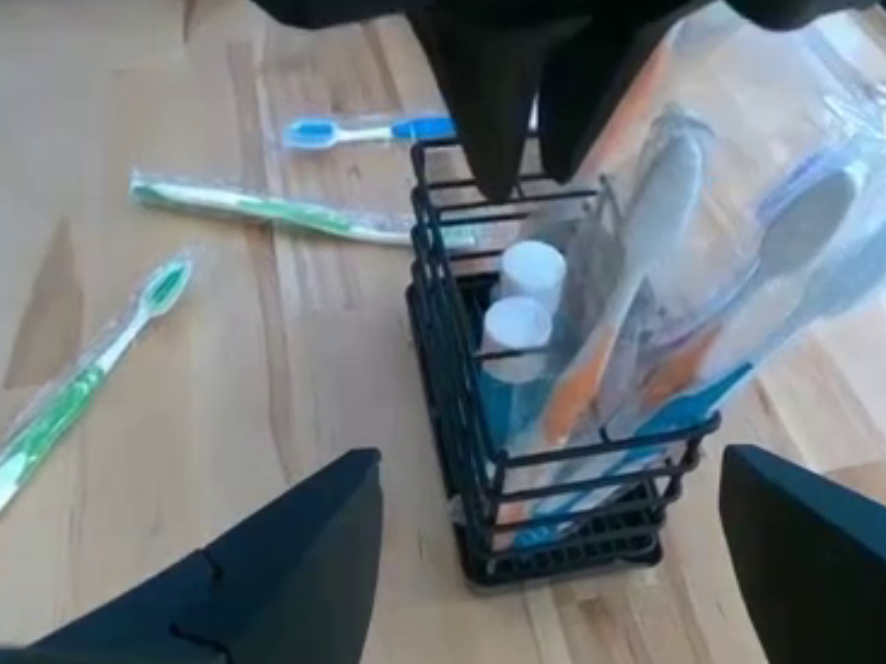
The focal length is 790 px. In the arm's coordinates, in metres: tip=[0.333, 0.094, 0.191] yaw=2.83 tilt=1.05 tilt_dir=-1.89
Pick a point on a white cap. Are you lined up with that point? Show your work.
White cap: at (532, 259)
Spot straight below the gripper: below the image
Offset right in the image ≈ 0.006 m
Offset up in the image ≈ 0.143 m
Image right, in the arm's axes = (cos(yaw), sin(yaw)) = (cos(2.83), sin(2.83)) = (-0.952, 0.307)
Image up, in the arm's axes = (-sin(yaw), cos(yaw)) = (-0.307, -0.952)
Move = offset right × image right + offset up × image up = 0.006 × (-0.952, 0.307) + 0.143 × (-0.307, -0.952) = (-0.050, -0.134) m
New position = tip + move = (0.333, 0.094) + (-0.050, -0.134) = (0.283, -0.040) m
Distance to move = √((-0.050)² + (-0.134)²) = 0.143 m
Lined up (within 0.02 m)? 0.143 ≥ 0.02, so no
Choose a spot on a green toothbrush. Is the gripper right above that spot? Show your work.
Green toothbrush: at (1, 481)
Spot straight below the gripper: below the image
Offset right in the image ≈ -0.203 m
Offset up in the image ≈ 0.099 m
Image right, in the arm's axes = (cos(yaw), sin(yaw)) = (cos(2.83), sin(2.83)) = (-0.952, 0.307)
Image up, in the arm's axes = (-sin(yaw), cos(yaw)) = (-0.307, -0.952)
Move = offset right × image right + offset up × image up = -0.203 × (-0.952, 0.307) + 0.099 × (-0.307, -0.952) = (0.163, -0.157) m
New position = tip + move = (0.333, 0.094) + (0.163, -0.157) = (0.496, -0.063) m
Distance to move = √(0.163² + (-0.157)²) = 0.226 m
Lined up (within 0.02 m)? 0.226 ≥ 0.02, so no
